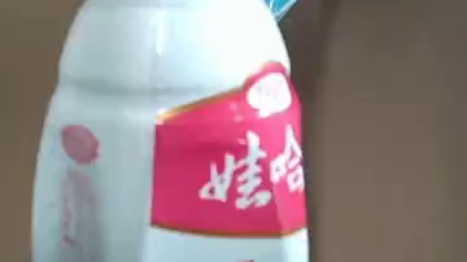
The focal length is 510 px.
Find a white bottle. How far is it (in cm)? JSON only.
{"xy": [171, 240], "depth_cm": 8.3}
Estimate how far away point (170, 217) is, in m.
0.083
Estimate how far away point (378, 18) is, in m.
0.252
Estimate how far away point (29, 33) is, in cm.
26.5
